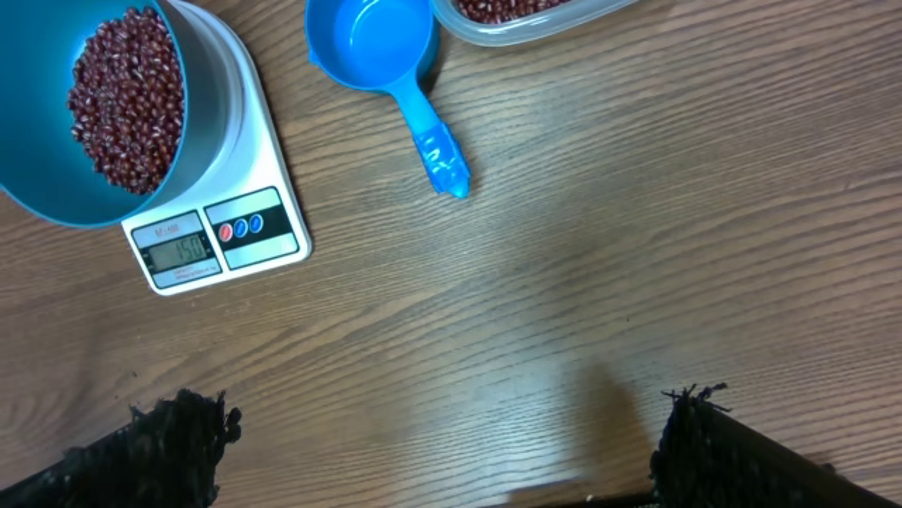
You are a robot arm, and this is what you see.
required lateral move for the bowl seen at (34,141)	Left.
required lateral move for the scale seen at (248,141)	Left.
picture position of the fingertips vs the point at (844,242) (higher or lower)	Lower.
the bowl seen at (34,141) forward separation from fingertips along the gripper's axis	25 cm.
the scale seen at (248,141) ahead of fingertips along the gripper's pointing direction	28 cm.
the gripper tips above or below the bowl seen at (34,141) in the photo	Below.
